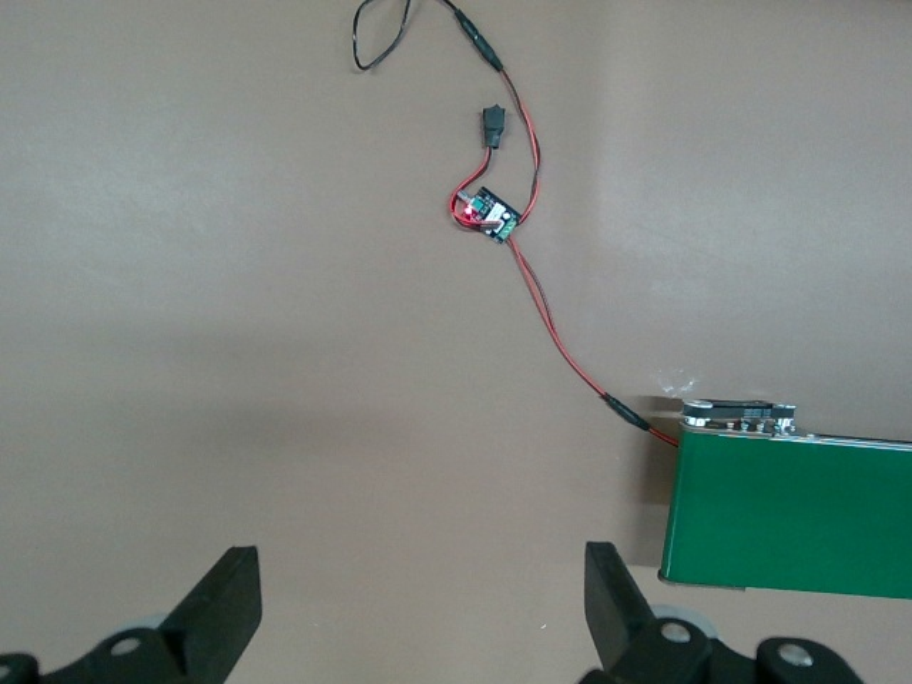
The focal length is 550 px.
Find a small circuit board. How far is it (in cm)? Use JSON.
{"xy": [486, 207], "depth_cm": 53.9}
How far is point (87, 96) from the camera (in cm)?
53.2
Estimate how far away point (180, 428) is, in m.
0.577
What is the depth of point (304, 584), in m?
0.601
